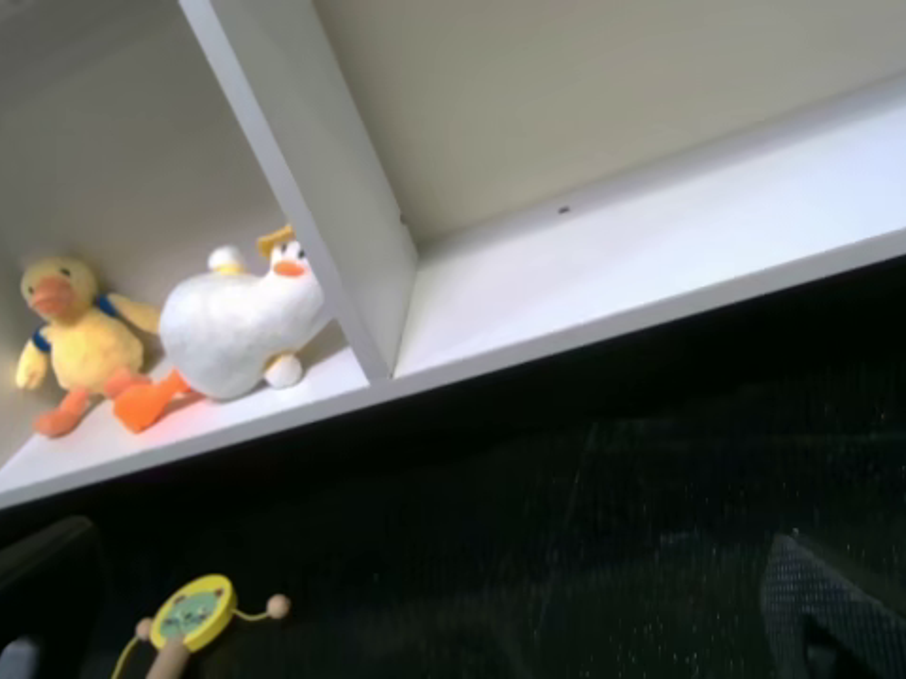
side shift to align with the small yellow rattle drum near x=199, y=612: 11cm to the left.
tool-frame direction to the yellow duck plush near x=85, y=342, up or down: Down.
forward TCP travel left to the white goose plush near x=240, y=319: 24cm.
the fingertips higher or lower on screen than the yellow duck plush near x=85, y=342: Lower.
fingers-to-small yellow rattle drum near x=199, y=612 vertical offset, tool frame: 22cm down.
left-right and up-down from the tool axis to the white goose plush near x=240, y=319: 9cm to the left / 7cm down.
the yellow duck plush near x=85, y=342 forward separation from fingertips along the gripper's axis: 32cm.
